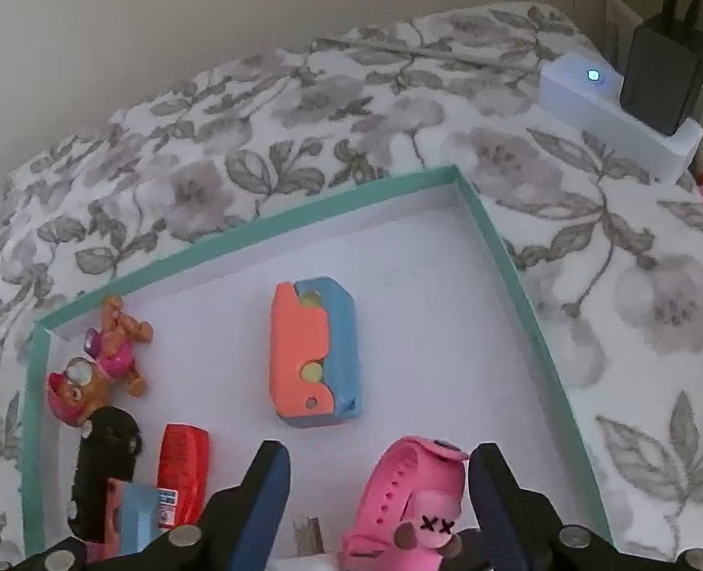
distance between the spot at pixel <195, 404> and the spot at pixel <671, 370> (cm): 24.5
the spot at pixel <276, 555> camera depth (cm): 17.1
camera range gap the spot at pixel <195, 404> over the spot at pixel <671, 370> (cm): 4.9
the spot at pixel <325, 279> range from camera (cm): 21.6
